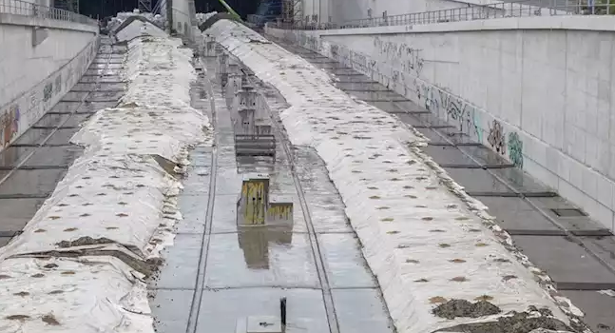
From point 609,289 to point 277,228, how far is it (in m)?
9.65

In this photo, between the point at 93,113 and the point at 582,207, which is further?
the point at 93,113

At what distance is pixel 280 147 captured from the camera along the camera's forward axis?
5008 cm

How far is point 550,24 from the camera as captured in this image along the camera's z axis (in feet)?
138

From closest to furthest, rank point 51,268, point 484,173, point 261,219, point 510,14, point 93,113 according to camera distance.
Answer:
point 51,268 < point 261,219 < point 484,173 < point 510,14 < point 93,113

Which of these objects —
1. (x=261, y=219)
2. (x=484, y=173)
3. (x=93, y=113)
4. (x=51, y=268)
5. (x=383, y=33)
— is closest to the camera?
(x=51, y=268)

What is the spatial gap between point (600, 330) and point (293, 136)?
94.0 feet

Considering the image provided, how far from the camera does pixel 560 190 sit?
39421 mm

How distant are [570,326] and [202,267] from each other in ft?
31.8

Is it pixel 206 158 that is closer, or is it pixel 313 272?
pixel 313 272

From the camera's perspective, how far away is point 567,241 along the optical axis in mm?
32741

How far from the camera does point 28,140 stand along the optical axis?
52553 millimetres

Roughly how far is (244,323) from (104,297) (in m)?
6.08

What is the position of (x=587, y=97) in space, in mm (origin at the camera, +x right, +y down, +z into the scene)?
(8008, -1969, 37740)

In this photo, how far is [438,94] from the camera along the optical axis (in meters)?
61.4

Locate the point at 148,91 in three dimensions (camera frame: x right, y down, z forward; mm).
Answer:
(-7841, -3685, 64781)

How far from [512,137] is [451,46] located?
13.9 meters

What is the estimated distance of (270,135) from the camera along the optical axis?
47200 millimetres

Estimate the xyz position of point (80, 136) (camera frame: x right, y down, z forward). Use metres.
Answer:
(-8.84, -1.17, 51.01)

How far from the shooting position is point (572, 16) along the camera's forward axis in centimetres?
3967

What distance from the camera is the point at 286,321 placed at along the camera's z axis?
82.4 ft

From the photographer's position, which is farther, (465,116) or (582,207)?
(465,116)

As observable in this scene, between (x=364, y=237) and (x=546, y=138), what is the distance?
40.9 ft
